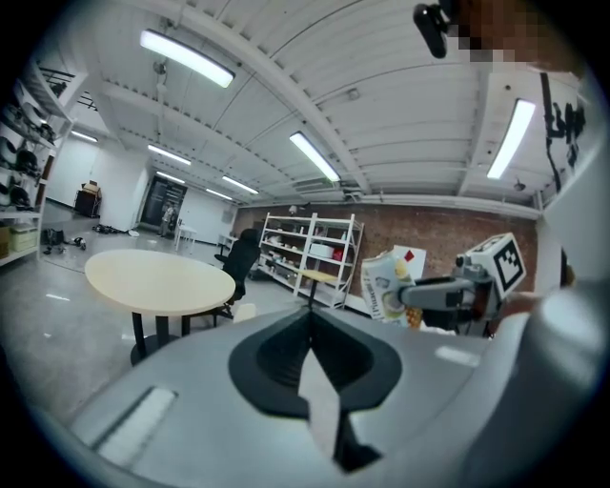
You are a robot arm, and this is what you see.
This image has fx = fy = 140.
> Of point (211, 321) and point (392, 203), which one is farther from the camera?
point (392, 203)
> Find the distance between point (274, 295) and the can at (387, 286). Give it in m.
~2.88 meters
